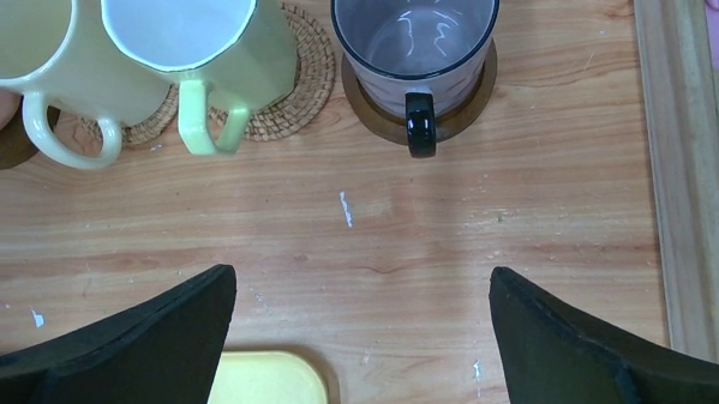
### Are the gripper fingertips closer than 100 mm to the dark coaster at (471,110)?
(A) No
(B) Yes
A

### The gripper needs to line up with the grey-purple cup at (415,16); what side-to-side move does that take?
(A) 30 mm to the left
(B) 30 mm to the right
B

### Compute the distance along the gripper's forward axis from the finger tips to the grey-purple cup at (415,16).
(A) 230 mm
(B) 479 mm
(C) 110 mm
A

